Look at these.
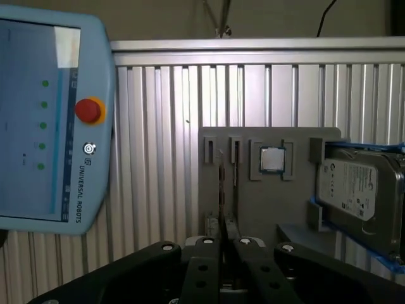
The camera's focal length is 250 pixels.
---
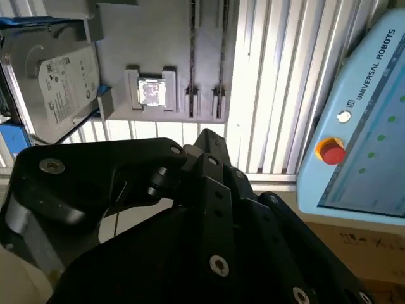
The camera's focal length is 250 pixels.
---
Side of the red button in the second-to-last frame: left.
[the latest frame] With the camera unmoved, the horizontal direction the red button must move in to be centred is left.
